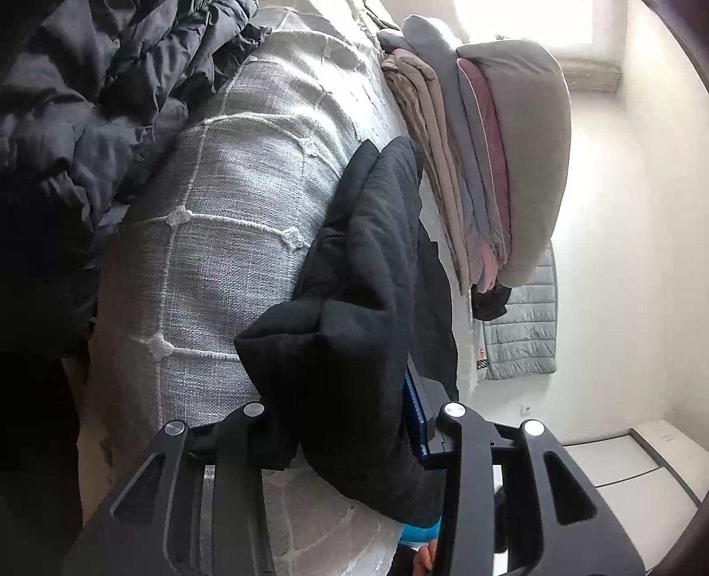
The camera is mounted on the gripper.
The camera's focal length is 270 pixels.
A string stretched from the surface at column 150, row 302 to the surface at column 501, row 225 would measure 0.984 meters.
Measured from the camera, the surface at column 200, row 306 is 0.129 meters away.
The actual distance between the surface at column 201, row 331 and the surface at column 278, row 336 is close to 0.070 meters.
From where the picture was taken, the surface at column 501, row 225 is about 0.839 meters away.
